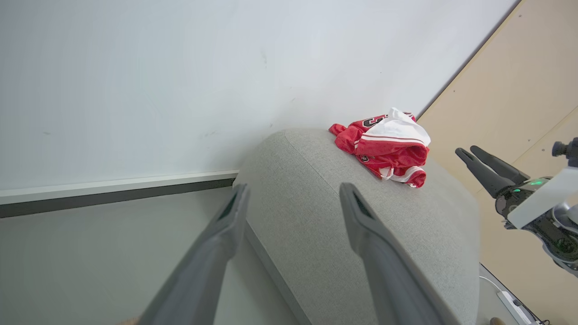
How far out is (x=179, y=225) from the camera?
0.573m

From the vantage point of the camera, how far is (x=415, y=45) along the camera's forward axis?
856 mm

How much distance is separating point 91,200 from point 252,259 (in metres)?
0.410

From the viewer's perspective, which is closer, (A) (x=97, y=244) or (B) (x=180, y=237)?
(A) (x=97, y=244)

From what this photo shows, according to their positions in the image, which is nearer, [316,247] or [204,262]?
[204,262]

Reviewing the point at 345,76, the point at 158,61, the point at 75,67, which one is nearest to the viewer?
the point at 75,67

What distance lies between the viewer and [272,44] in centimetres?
49.3

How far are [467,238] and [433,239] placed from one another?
17.9 centimetres

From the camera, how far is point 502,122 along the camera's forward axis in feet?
3.239

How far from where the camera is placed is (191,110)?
491 mm

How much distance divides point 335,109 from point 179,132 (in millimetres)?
570

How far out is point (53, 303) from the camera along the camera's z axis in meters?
0.341

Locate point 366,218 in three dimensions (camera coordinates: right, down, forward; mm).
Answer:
(29, 18, 82)

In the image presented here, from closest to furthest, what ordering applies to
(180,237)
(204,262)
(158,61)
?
(204,262)
(158,61)
(180,237)

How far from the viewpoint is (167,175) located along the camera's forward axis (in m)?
0.583

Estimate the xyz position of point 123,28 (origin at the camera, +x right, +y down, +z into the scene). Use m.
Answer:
(-0.252, -0.218, 0.321)

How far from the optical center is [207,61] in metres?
0.434

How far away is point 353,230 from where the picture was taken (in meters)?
0.085

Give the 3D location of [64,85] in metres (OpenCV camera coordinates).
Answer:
(-0.349, -0.134, 0.324)

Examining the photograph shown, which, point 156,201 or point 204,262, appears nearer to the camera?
point 204,262

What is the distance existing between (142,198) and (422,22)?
1.074 m

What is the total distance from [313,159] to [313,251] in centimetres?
18.7

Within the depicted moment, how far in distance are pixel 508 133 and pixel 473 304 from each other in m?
1.001
